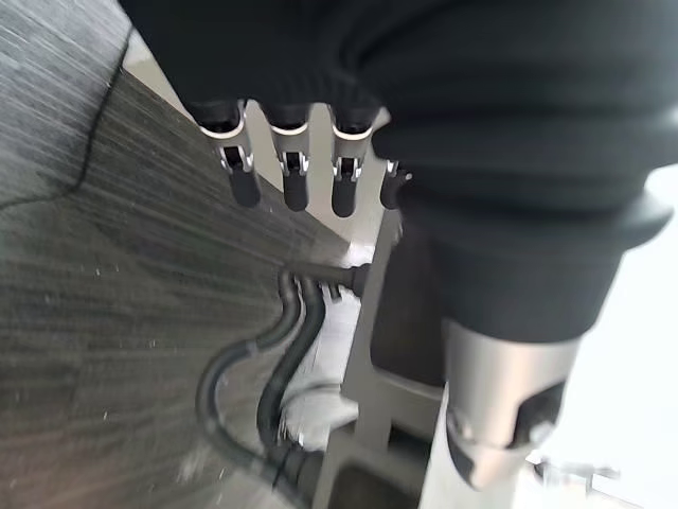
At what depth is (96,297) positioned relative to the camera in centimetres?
66.5

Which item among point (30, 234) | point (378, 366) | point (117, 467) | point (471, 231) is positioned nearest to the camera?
point (471, 231)

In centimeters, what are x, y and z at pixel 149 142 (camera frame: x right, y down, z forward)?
(-41.2, -27.5, 70.2)

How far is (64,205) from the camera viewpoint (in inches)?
23.31

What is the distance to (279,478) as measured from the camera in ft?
1.812

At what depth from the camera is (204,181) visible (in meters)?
0.833

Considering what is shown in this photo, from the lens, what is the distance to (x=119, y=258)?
690 millimetres

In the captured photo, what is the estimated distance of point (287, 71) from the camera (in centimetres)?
7.3

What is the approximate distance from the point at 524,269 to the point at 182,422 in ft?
3.382

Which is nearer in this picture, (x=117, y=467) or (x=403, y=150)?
(x=403, y=150)

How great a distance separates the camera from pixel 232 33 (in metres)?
0.066

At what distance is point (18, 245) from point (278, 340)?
45.9 cm

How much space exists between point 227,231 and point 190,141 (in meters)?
0.241

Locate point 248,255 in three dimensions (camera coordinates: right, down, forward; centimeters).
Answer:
(-29.2, -5.4, 100.1)

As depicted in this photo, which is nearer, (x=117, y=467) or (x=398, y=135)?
(x=398, y=135)

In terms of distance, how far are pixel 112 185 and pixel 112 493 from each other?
68.5 cm

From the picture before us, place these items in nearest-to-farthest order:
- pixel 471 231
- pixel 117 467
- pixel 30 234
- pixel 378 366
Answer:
1. pixel 471 231
2. pixel 378 366
3. pixel 30 234
4. pixel 117 467

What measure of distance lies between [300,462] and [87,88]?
0.750 m

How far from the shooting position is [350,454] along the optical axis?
393 millimetres

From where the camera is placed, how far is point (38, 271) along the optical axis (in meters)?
0.576

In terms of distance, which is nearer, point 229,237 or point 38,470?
point 38,470

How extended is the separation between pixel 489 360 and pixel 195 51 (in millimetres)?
92

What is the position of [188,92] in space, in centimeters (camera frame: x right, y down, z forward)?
(-4.0, -4.6, 8.5)
